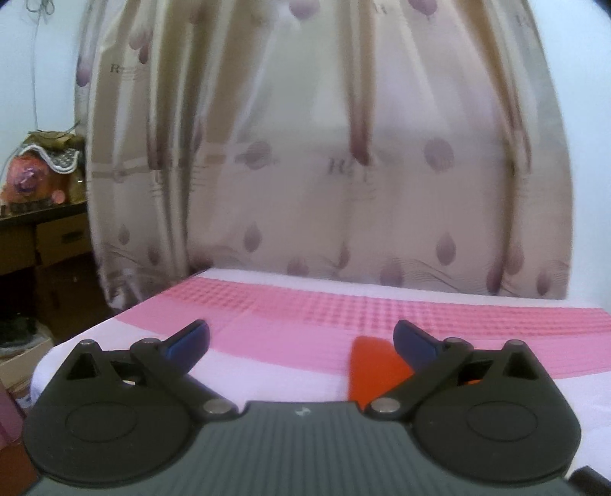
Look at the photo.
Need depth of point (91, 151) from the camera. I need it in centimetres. 78.6
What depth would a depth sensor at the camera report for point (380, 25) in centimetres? 53.8
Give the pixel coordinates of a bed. (267, 340)
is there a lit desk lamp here No.
